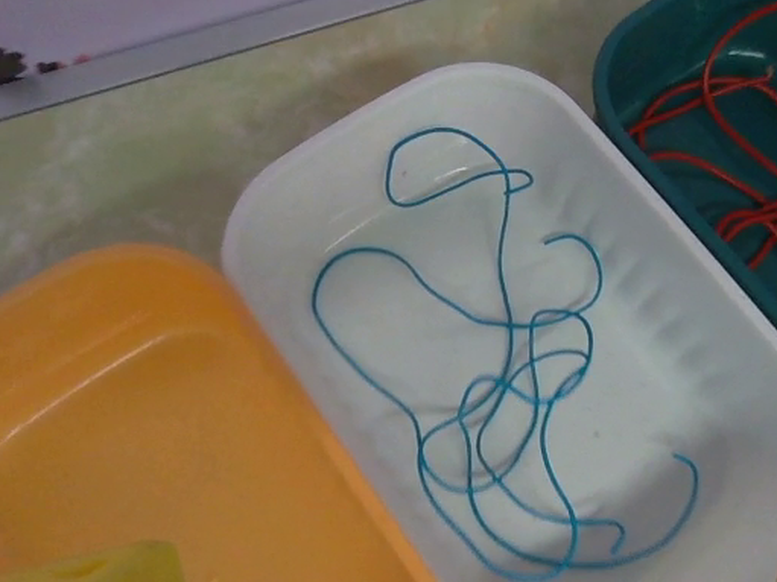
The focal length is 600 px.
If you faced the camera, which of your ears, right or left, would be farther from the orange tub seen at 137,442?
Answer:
Left.
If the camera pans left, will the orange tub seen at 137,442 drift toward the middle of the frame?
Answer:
Yes.
